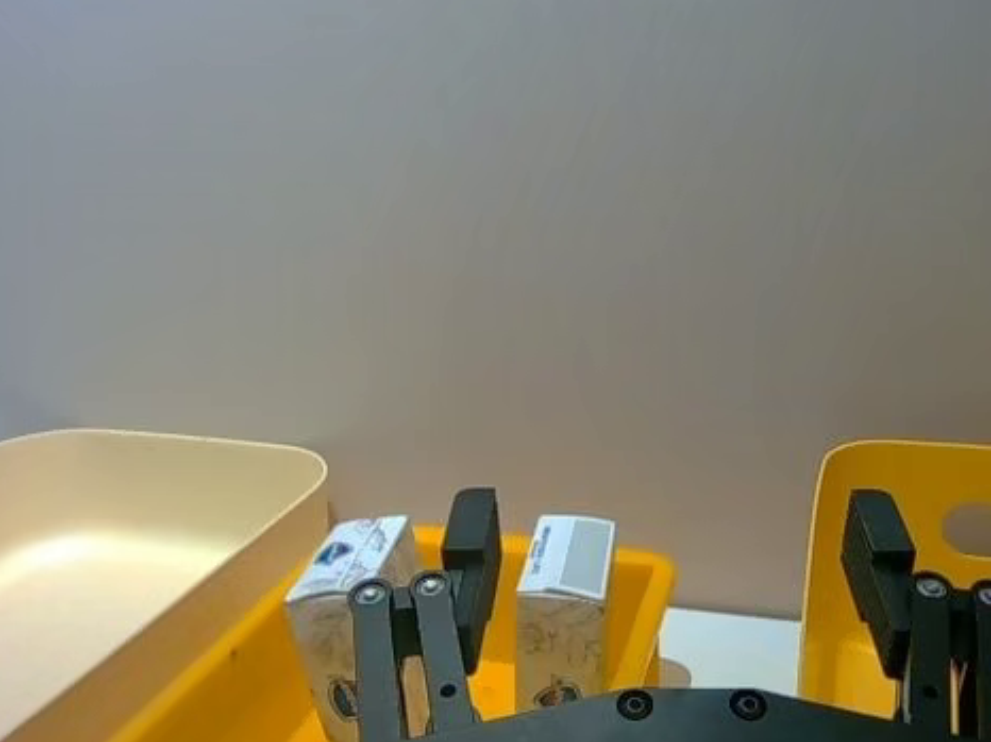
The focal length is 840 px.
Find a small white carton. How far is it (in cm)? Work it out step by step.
Pixel: (564, 581)
Edge pixels: (518, 611), (603, 617)
Apparent size = √((603 − 518)² + (617 − 611)²) = 85 px
Physical size ≈ 3.3 cm
Depth = focal length × physical size / apparent size = 840 × 3.3 / 85 = 32.6 cm
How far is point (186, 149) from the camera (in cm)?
47.6
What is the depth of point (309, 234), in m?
0.473
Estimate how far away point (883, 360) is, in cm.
41.9
